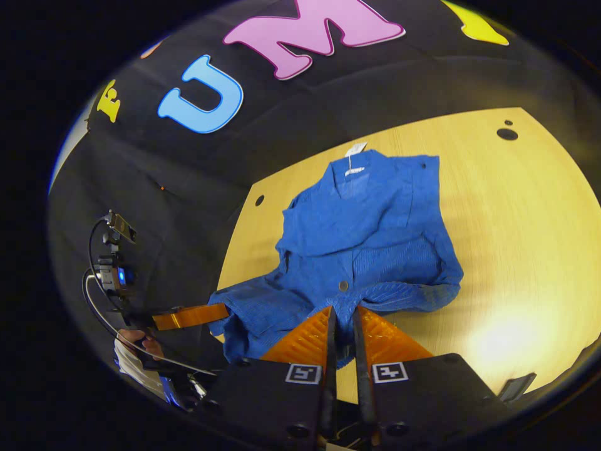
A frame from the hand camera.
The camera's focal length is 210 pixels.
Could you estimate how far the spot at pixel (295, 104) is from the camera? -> roughly 50 centimetres
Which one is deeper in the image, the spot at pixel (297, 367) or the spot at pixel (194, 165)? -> the spot at pixel (194, 165)
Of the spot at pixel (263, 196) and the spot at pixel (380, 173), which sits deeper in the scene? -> the spot at pixel (263, 196)
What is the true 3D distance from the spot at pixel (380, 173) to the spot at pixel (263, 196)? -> roughly 52 centimetres
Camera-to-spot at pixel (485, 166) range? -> roughly 26 centimetres
